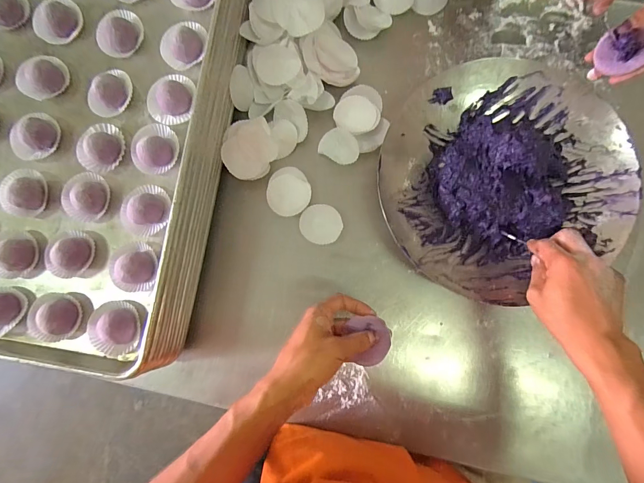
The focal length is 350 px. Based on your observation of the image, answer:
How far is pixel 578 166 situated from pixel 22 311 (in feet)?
2.34

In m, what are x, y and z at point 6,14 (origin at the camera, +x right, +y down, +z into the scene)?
(-0.411, -0.295, 0.456)

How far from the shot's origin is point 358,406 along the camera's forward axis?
476mm

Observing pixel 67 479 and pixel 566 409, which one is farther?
pixel 67 479

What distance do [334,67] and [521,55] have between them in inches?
11.14

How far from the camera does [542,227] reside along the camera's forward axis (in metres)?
0.44

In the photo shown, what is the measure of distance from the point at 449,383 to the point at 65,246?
1.676ft

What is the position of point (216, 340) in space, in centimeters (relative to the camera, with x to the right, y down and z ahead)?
(-15.0, 14.0, 49.6)

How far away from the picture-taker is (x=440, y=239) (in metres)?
0.47

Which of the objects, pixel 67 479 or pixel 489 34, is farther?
pixel 67 479

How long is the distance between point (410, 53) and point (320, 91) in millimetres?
158

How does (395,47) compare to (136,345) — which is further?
(395,47)

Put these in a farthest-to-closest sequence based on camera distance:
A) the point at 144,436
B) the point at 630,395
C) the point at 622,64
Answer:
the point at 144,436 → the point at 622,64 → the point at 630,395

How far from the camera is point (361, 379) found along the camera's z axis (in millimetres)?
480

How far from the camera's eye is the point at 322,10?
0.47 metres

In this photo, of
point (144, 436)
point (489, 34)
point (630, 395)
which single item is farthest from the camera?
point (144, 436)

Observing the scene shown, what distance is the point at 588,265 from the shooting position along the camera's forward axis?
0.34 meters

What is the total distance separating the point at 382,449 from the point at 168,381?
0.988 ft

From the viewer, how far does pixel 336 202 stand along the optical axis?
19.82 inches

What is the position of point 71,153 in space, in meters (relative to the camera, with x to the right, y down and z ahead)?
(-0.321, -0.112, 0.448)

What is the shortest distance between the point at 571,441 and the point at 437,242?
1.034 ft

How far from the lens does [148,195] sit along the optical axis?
1.345ft

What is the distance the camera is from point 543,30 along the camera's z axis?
527 millimetres
